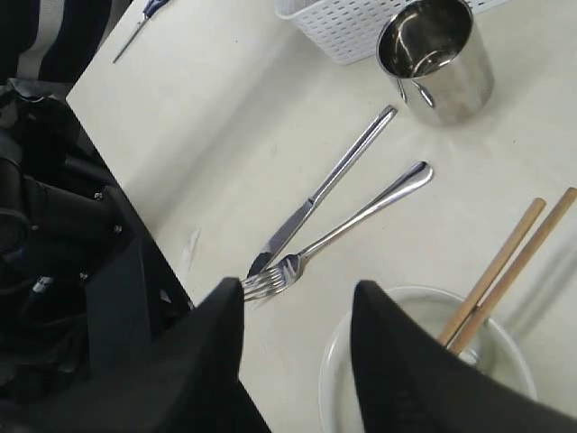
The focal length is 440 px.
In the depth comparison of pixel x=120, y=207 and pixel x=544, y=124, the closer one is pixel x=544, y=124.
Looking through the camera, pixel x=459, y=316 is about 251 mm away.
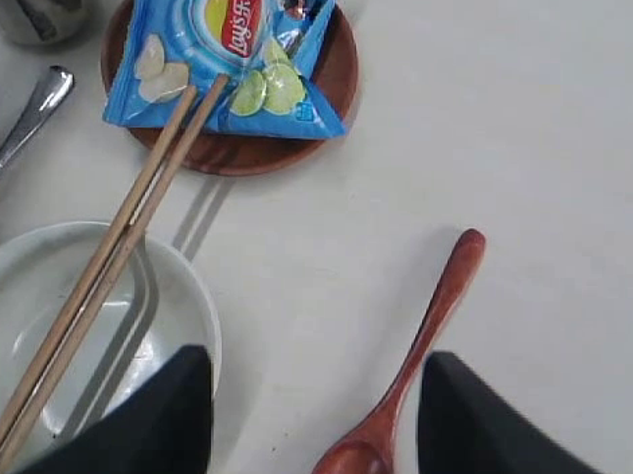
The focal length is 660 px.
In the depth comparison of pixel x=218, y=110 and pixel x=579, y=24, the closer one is pixel x=218, y=110.
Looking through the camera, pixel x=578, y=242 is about 384 mm away.
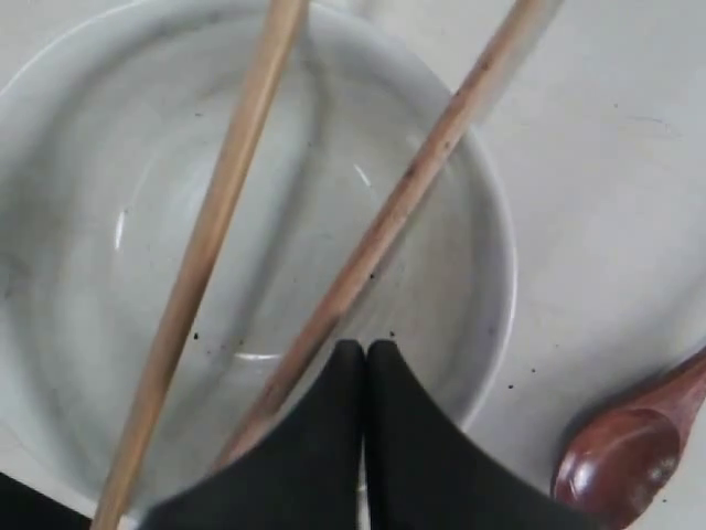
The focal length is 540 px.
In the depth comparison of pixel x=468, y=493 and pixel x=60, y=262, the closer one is pixel x=468, y=493.
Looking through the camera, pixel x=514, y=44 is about 165 mm away.
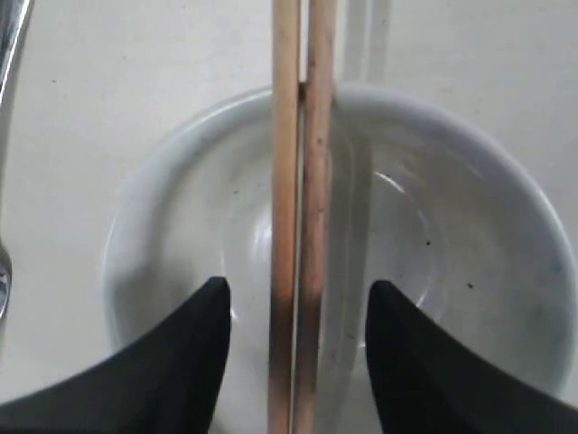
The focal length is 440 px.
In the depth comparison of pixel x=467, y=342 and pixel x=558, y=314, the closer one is pixel x=558, y=314.
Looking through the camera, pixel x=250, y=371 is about 165 mm away.
